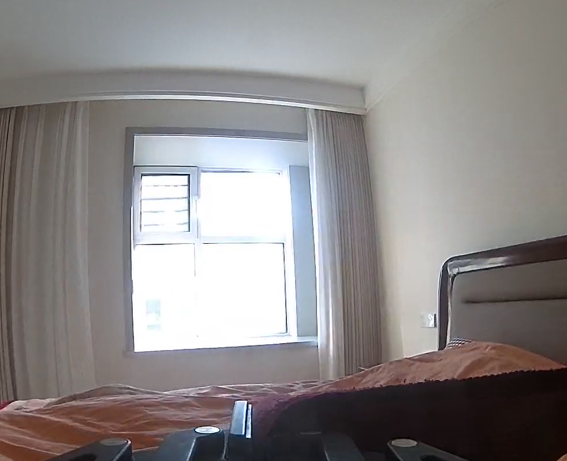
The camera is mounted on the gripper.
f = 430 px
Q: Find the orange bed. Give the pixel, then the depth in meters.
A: (34, 436), 0.7 m
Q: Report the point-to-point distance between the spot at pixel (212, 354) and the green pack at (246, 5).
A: not found
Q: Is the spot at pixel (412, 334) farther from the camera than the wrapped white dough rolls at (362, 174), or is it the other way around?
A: wrapped white dough rolls not visible
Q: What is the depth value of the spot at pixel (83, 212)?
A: 2.8 m
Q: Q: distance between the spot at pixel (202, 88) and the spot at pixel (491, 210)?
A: 2.1 m
